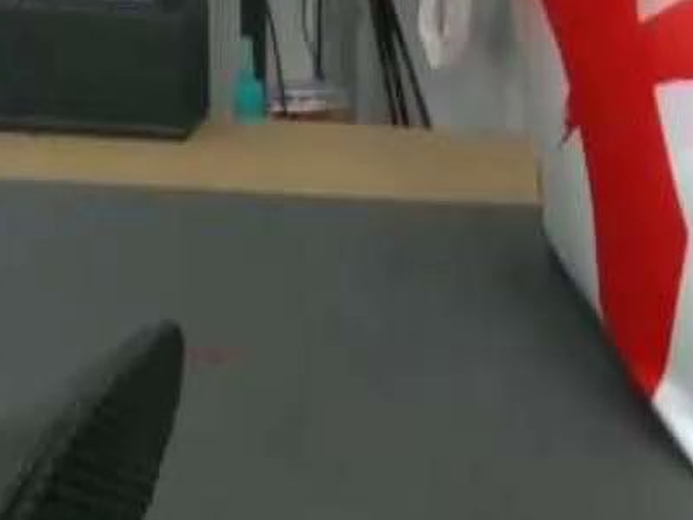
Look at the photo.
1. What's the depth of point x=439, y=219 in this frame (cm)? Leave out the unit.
64.2
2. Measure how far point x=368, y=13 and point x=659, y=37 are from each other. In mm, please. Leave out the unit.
2605
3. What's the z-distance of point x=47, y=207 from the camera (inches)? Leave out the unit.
24.8
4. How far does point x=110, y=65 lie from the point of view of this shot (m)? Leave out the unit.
0.802
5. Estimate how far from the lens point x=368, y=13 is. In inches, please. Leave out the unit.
112.6
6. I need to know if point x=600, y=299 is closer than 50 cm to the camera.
Yes
